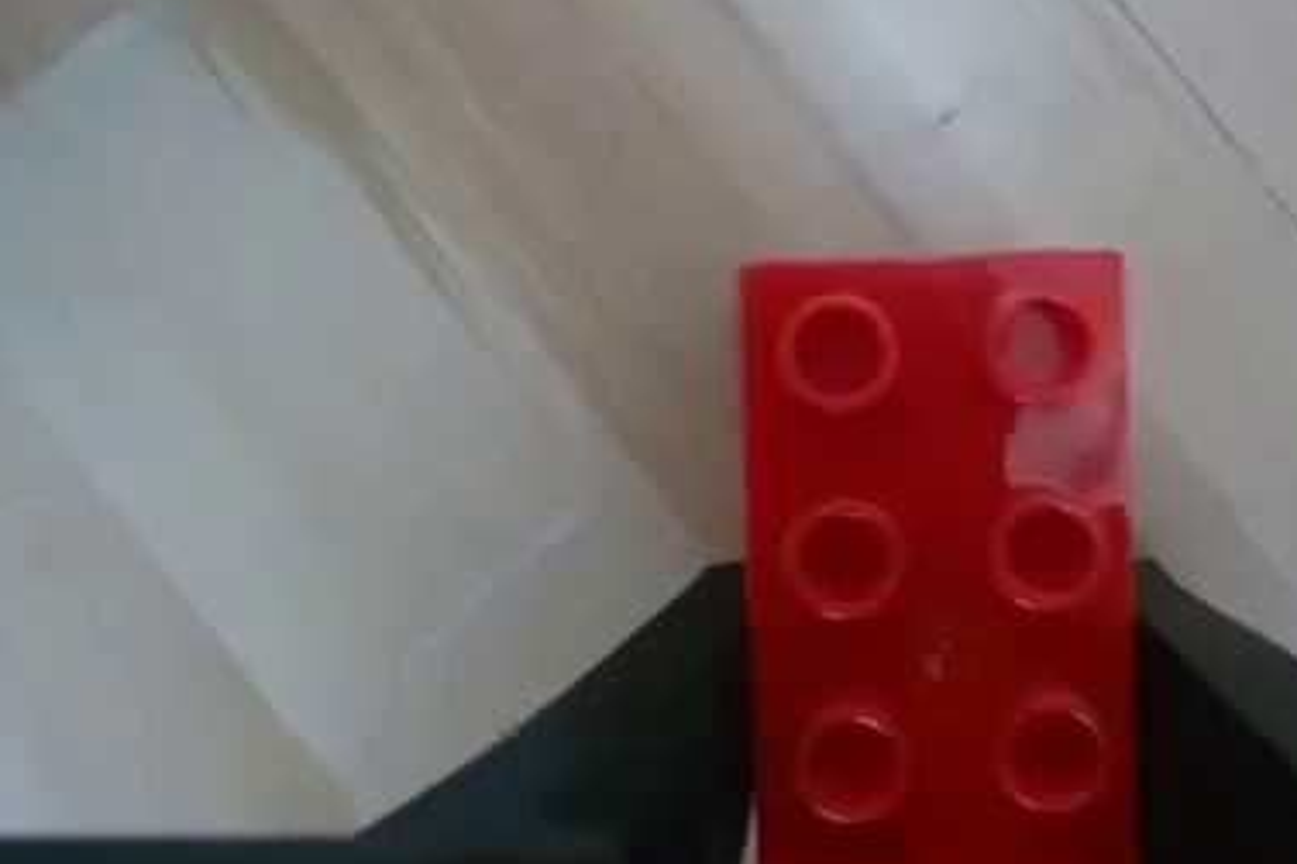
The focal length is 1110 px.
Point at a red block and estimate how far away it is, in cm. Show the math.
Pixel: (937, 418)
Edge pixels: (752, 643), (1131, 633)
Size in the image = sqrt((1131 - 752)^2 + (643 - 633)^2) = 379 px
Physical size: about 3.0 cm
Depth = focal length * physical size / size in the image = 1110 * 3.0 / 379 = 8.8 cm
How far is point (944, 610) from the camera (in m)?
0.09
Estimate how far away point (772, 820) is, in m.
0.09
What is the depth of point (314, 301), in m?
0.11
